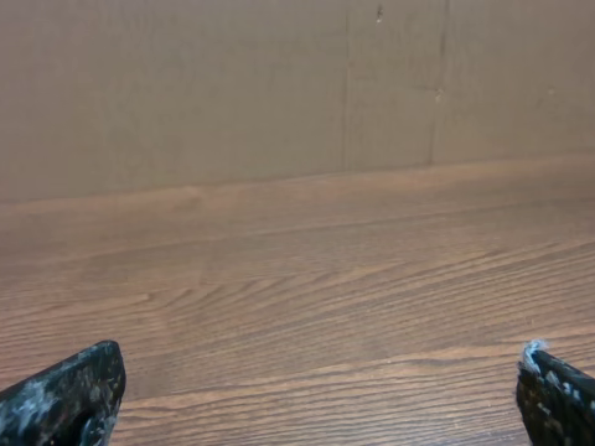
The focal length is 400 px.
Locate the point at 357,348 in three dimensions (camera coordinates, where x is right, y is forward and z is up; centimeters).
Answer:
(4.8, 31.9, -10.1)

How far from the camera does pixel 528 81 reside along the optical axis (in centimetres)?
60.3

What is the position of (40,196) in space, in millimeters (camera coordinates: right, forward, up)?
(-367, 601, 38)

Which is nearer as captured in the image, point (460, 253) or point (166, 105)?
point (460, 253)

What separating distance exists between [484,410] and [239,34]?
0.50 metres

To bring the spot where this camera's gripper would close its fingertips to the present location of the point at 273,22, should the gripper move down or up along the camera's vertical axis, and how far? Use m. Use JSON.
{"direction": "up", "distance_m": 0.296}

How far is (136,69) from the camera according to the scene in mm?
539

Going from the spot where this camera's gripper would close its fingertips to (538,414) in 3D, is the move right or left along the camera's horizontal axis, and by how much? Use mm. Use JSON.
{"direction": "right", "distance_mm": 45}

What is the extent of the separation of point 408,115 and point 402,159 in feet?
0.23

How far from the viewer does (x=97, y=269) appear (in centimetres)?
43.8

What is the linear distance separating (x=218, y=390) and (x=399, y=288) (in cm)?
18.7

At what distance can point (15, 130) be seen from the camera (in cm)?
55.7

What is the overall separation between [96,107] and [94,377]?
0.55 metres

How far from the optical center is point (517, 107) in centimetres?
62.0

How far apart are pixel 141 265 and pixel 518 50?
60.0 centimetres

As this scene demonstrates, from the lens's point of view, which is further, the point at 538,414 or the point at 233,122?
the point at 233,122

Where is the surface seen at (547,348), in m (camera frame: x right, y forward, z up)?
(0.199, 0.305, -0.100)

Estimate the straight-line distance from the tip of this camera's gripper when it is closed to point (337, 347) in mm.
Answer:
238

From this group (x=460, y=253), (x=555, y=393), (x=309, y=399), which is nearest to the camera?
(x=555, y=393)

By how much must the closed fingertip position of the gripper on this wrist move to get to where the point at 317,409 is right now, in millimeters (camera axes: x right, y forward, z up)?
(8, 180, -94)

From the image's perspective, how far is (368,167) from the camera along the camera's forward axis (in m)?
0.64

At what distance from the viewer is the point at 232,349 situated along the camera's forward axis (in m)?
0.33

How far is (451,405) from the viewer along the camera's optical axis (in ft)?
0.88

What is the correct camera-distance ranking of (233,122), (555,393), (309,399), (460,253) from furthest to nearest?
1. (233,122)
2. (460,253)
3. (309,399)
4. (555,393)

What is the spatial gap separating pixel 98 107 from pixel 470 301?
1.702 ft

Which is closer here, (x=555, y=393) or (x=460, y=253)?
(x=555, y=393)

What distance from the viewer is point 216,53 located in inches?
21.27
